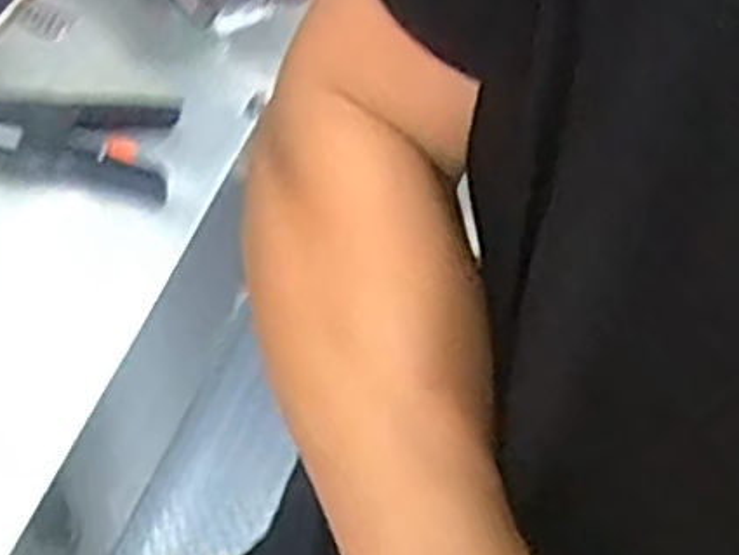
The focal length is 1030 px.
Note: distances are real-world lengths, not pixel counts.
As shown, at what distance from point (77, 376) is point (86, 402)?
2.1 centimetres

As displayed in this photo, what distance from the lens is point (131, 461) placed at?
1.392 meters

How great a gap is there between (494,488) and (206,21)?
64.5cm

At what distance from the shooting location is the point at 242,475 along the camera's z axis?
1.482 meters

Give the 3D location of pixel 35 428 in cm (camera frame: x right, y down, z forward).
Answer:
(-23.8, 11.0, 71.3)

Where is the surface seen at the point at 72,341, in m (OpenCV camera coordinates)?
(-0.220, 0.049, 0.744)

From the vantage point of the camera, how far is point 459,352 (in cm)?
37.7

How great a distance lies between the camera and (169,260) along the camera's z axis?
0.777 m

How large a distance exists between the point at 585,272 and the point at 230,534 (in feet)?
4.027

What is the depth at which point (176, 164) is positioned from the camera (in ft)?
2.643

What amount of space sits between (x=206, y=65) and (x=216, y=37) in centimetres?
3.1

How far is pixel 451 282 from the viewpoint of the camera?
383mm

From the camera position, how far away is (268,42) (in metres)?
0.896

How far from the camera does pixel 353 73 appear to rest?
393mm

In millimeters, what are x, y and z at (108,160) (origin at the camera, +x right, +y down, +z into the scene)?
(-201, -90, 775)

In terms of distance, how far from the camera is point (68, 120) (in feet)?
2.579
